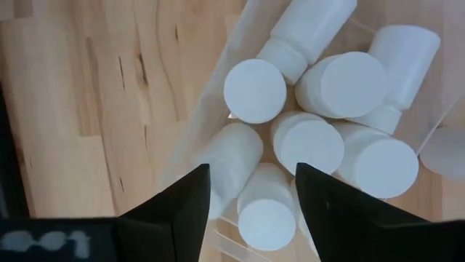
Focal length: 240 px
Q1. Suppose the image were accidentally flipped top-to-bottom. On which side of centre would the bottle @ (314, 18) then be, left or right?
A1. right

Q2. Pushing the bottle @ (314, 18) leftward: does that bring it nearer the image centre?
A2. yes

